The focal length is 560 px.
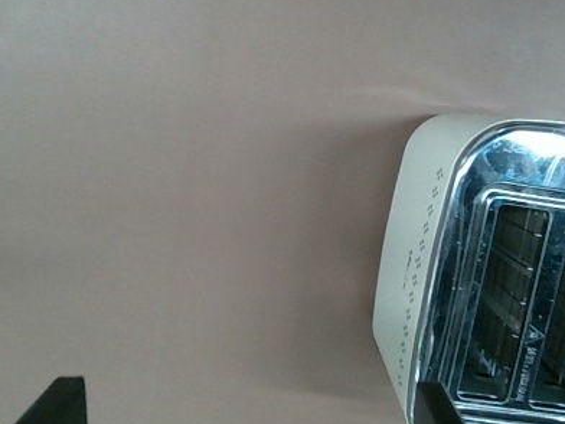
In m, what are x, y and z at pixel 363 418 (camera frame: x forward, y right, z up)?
(0.592, 0.086, -0.217)

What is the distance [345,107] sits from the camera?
527mm

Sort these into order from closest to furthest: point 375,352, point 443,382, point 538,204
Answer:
point 538,204 < point 443,382 < point 375,352

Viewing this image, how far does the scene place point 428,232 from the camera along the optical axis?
0.396 meters

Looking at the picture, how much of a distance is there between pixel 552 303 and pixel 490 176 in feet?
0.324

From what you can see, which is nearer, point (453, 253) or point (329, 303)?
point (453, 253)

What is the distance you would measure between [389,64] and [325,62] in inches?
2.42

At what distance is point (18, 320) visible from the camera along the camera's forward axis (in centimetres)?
56.6

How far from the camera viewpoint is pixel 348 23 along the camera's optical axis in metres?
0.512

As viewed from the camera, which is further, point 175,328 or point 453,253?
point 175,328

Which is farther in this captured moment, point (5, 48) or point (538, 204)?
point (5, 48)

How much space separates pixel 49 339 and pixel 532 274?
45.7 cm

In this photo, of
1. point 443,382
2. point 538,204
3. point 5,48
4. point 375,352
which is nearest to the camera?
point 538,204

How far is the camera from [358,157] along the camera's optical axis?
53.7 cm

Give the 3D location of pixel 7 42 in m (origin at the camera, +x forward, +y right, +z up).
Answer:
(0.512, -0.255, 0.157)

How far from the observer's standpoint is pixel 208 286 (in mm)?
561

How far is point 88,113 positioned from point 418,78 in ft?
1.031

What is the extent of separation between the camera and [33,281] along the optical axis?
558mm

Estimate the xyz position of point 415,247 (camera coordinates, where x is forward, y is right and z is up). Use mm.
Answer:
(425, 102, -27)

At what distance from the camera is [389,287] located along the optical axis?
0.494 meters

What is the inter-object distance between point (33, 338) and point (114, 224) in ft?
0.480

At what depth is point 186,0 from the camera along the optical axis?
0.506 meters

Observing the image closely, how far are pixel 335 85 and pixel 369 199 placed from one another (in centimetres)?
11.5
